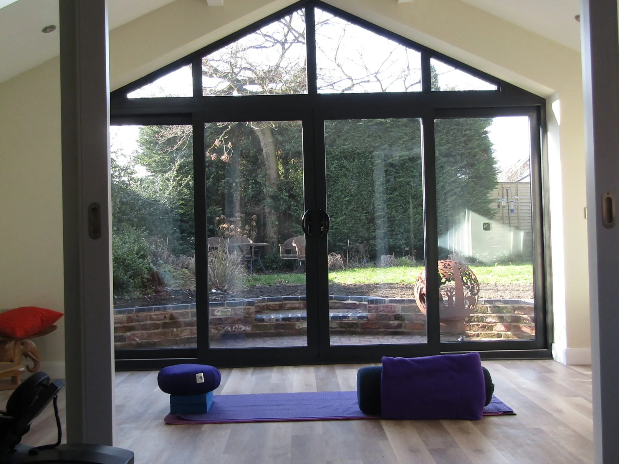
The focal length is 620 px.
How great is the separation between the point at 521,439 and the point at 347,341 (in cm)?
208

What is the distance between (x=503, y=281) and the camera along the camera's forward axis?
16.6 ft

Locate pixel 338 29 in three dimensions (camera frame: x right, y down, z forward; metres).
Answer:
(0.24, -1.65, 5.03)

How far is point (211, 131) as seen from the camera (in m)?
4.91

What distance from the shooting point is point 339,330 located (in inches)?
195

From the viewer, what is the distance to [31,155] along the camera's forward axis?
2051 mm

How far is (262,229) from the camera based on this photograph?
193 inches

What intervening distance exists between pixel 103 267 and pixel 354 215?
3.18 metres

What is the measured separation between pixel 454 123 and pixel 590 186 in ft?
9.90

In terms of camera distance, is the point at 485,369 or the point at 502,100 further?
the point at 502,100

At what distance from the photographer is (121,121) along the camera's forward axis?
4860mm

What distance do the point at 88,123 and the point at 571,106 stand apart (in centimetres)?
396

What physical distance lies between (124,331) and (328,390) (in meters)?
1.79

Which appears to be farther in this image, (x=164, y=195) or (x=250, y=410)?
(x=164, y=195)

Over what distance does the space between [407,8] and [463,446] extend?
330 cm

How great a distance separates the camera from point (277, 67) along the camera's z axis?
16.4ft

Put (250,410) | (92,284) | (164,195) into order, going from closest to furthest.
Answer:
(92,284) → (250,410) → (164,195)

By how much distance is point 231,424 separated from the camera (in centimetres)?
334

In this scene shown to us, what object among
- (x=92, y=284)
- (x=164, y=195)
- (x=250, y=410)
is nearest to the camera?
(x=92, y=284)

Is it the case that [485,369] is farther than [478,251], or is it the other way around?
[478,251]

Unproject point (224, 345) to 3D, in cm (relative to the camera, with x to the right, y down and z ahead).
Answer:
(-68, 90, 491)

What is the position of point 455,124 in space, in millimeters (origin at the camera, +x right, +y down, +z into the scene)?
(1177, -867, 5043)

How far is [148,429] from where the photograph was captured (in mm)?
3275
